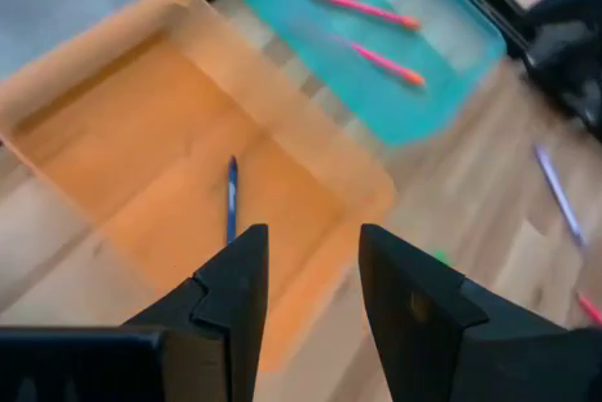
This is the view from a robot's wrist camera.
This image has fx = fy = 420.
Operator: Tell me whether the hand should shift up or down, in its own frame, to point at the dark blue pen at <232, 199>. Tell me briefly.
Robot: The gripper should go down.
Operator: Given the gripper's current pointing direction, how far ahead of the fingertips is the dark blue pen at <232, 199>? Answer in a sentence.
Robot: Depth-wise, along the approach, the dark blue pen at <232, 199> lies in front of the fingers by 23.8 cm.
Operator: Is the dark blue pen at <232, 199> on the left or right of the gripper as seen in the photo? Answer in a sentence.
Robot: With respect to the fingers, the dark blue pen at <232, 199> is located on the left.
